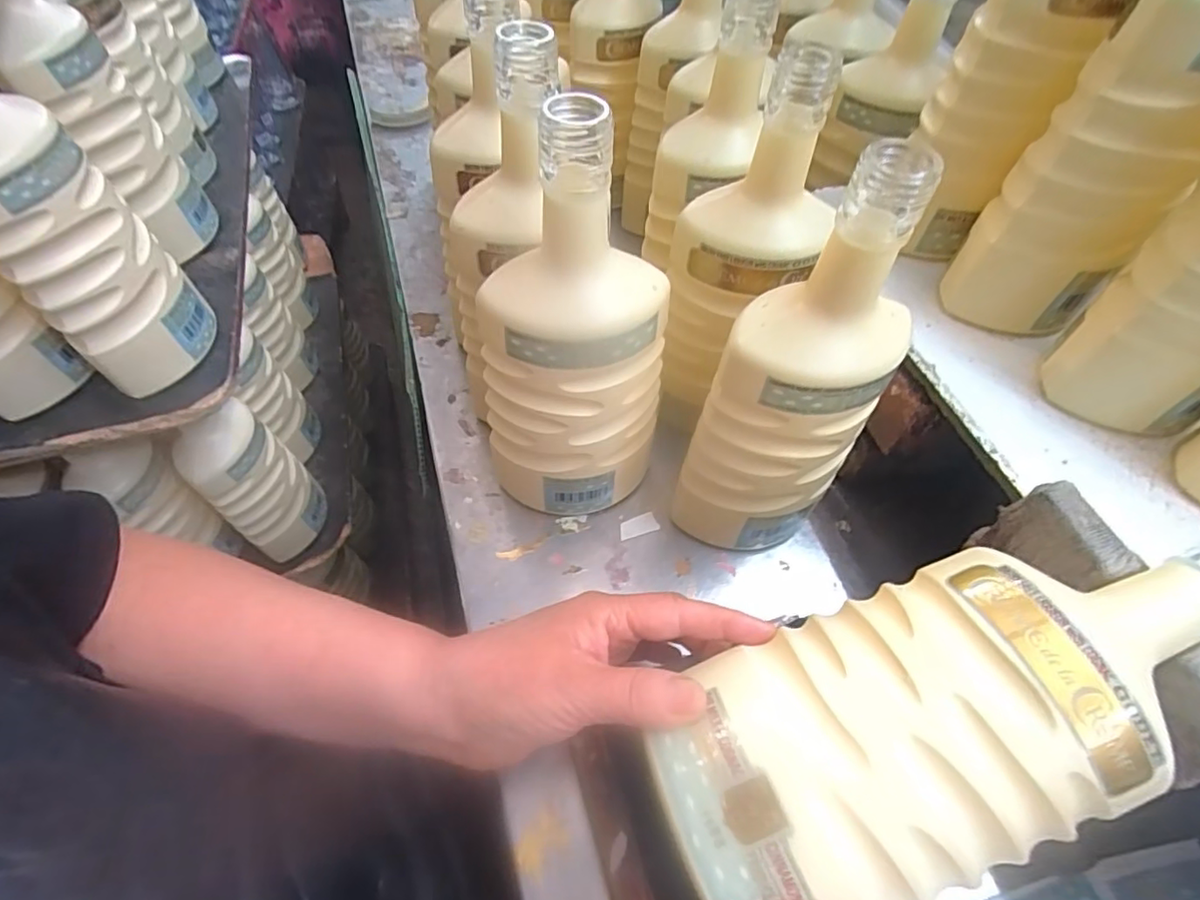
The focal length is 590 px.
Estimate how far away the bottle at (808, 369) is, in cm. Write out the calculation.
Endpoints: (927, 145), (701, 541)
Physical size ≈ 24.0 cm
Apparent size = sqrt((927 - 701)^2 + (541 - 145)^2) = 456 px
Depth = focal length * physical size / apparent size = 590 * 24.0 / 456 = 31.1 cm
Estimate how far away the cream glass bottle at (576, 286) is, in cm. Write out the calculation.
Endpoints: (573, 92), (573, 515)
Physical size ≈ 24.6 cm
Apparent size = 515 - 92 = 423 px
Depth = focal length * physical size / apparent size = 590 * 24.6 / 423 = 34.3 cm
